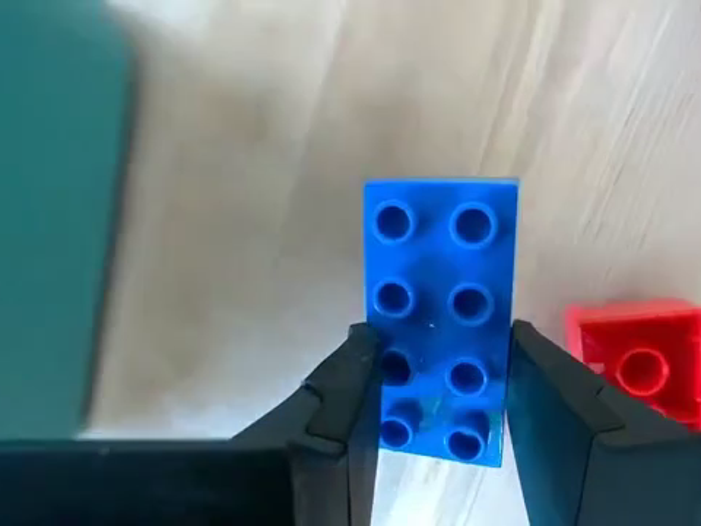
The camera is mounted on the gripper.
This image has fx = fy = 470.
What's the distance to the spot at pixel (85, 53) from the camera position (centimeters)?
14.3cm
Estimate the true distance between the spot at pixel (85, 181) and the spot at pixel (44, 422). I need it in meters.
0.078m
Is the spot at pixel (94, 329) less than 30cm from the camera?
yes
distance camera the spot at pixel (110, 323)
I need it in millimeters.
184mm
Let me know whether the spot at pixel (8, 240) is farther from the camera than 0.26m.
no
